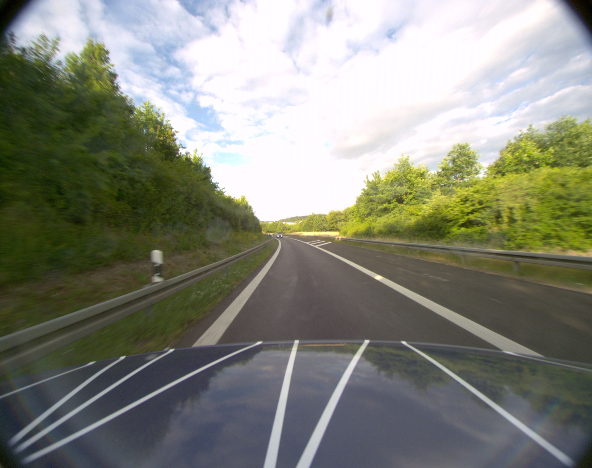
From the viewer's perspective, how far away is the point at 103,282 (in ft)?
18.4

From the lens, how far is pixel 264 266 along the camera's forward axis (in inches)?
433

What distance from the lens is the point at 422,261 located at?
35.0 ft

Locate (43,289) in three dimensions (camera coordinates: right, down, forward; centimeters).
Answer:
(-547, 114, 448)

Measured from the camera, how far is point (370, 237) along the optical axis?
2521cm

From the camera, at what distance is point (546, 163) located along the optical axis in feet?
55.5

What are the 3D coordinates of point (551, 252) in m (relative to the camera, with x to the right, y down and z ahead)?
(10.62, 0.68, 8.70)

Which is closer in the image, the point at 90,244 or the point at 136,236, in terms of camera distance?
the point at 90,244

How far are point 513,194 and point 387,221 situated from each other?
13.8 meters

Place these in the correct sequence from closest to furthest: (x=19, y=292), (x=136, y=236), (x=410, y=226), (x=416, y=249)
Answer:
(x=19, y=292)
(x=136, y=236)
(x=416, y=249)
(x=410, y=226)

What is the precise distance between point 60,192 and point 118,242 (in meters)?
2.03

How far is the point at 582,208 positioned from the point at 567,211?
2.58ft

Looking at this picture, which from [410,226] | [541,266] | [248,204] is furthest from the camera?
[248,204]

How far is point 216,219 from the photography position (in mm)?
19472

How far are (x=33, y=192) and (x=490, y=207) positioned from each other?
18221mm

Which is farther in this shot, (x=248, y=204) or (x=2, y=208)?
(x=248, y=204)

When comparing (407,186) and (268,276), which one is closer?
(268,276)

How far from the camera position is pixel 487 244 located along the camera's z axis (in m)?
12.0

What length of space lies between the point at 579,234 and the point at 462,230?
19.2 ft

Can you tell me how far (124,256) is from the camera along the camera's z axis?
6857mm

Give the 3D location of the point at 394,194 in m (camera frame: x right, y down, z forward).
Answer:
(12.89, -5.52, 27.61)

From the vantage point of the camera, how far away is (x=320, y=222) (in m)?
78.4

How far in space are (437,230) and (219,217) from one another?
19706mm
